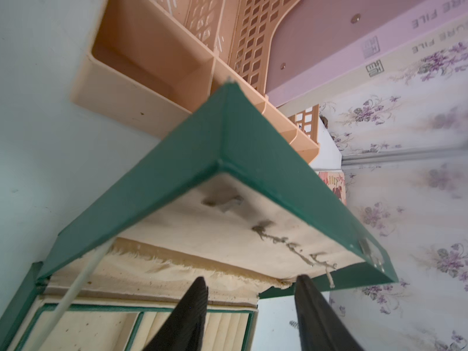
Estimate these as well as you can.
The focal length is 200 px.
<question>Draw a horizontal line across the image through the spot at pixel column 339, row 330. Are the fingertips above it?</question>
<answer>yes</answer>
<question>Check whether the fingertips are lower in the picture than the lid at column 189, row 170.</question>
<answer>yes</answer>
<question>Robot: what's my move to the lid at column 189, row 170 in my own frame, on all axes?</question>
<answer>left 1.5 cm, up 6.8 cm and back 2.0 cm</answer>
